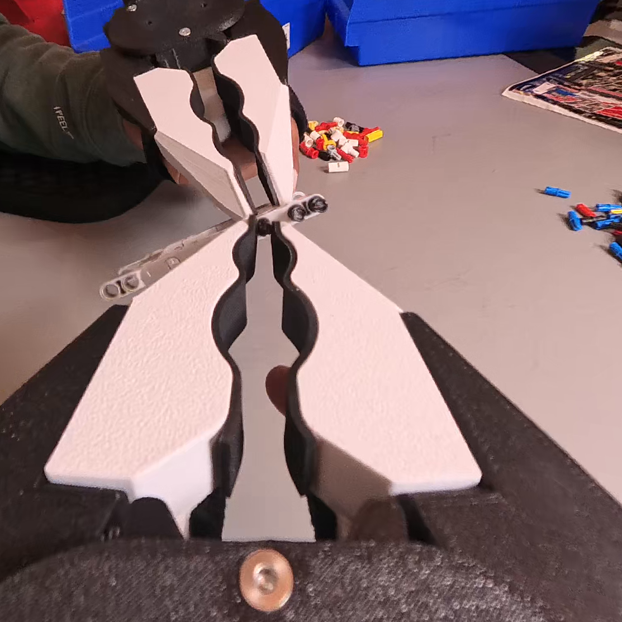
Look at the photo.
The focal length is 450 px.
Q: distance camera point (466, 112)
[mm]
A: 434 millimetres, roughly.
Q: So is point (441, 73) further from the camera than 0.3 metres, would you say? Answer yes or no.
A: Yes
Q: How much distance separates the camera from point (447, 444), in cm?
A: 7.3 centimetres, roughly.
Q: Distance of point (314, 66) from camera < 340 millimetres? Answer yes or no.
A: No
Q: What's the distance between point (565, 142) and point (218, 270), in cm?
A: It comes to 39.2 centimetres.
